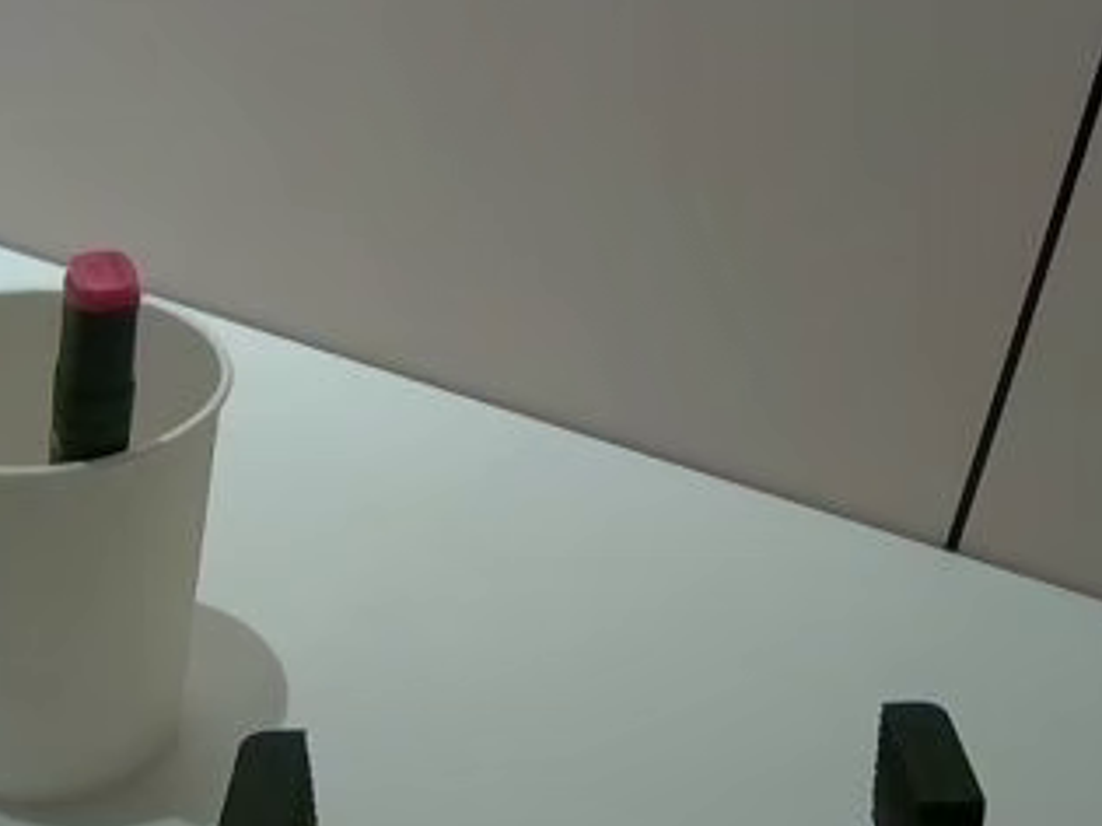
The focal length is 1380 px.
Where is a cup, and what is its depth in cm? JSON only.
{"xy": [47, 579], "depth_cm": 30.6}
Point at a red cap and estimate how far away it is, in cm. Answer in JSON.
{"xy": [99, 281], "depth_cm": 26.9}
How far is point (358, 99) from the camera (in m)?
0.52
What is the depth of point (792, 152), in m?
0.46
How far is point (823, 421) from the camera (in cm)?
49.9
